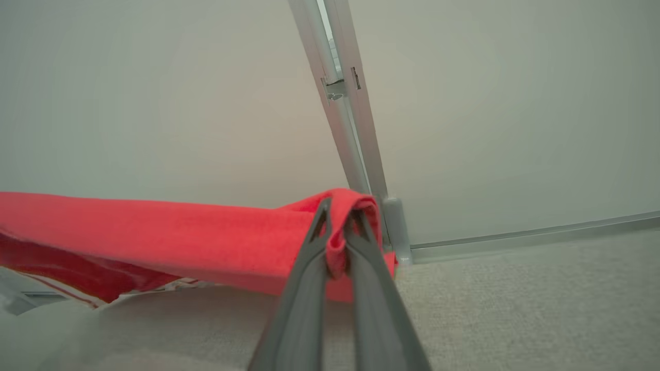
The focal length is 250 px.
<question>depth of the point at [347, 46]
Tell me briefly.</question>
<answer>Roughly 26.8 centimetres from the viewpoint.</answer>
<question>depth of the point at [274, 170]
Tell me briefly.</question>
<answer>Roughly 37.2 centimetres from the viewpoint.</answer>
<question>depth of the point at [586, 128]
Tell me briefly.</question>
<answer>Roughly 28.1 centimetres from the viewpoint.</answer>
